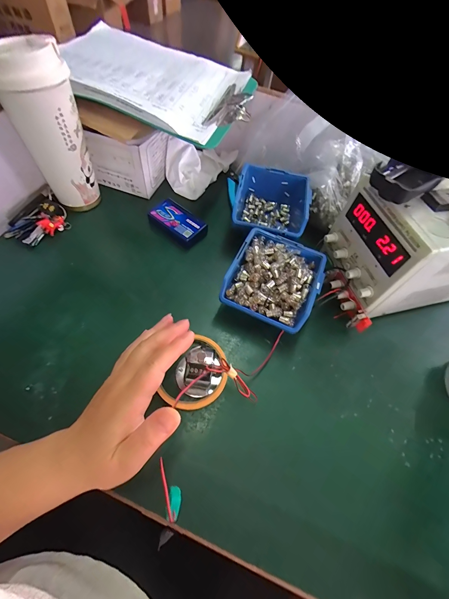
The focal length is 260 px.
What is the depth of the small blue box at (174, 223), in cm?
43.7
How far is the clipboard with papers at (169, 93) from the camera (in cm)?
41.7
